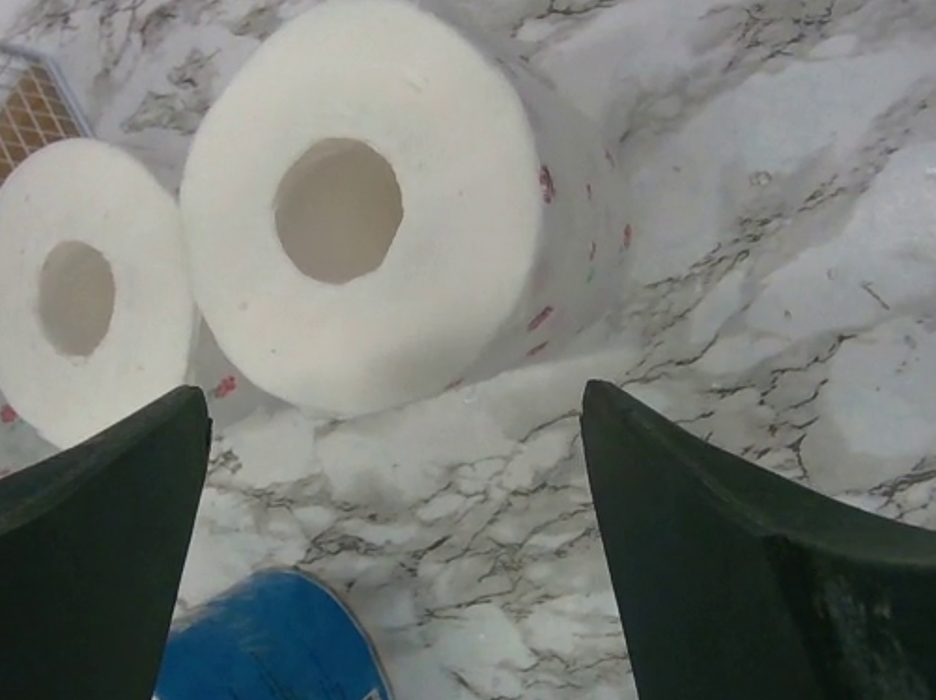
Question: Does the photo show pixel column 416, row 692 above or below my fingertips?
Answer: Below

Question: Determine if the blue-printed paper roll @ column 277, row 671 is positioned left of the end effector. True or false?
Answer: True

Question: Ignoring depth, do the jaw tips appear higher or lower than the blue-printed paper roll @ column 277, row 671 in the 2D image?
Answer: Higher

